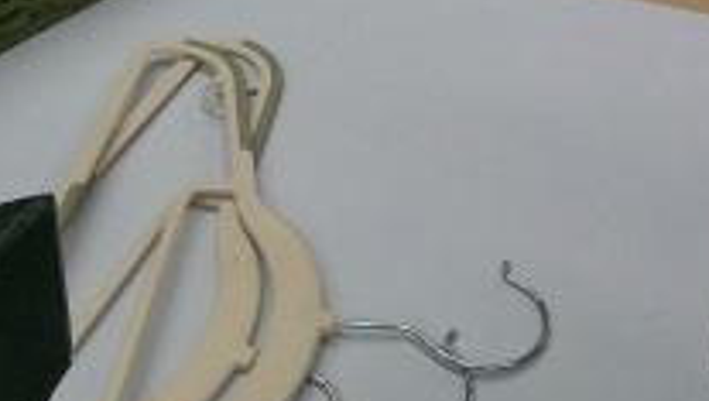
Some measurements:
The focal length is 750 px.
Q1. What distance is point x=464, y=382 from the camera at? Reply in plain English.
A1. Relative to the camera, point x=464, y=382 sits at a depth of 10.0 inches.

Q2. Camera distance of point x=375, y=73? Reply in plain English.
A2. Measured from the camera, point x=375, y=73 is 15.9 inches away.

Q3. Point x=464, y=382 and point x=375, y=73: distance? Reply in plain English.
A3. Point x=464, y=382 and point x=375, y=73 sit about 7.9 inches from each other.

Q4. What depth does the camera see point x=248, y=344 at? Reply in plain English.
A4. The range from the camera to point x=248, y=344 is 10.8 inches.

Q5. Point x=97, y=83 or point x=148, y=207: which one is farther away from the camera? Reply in plain English.
A5. Ranking point x=97, y=83 and point x=148, y=207 by depth, the farther comes out as point x=97, y=83.

Q6. Tell me if point x=32, y=118 is farther away than point x=566, y=155.
A6. yes

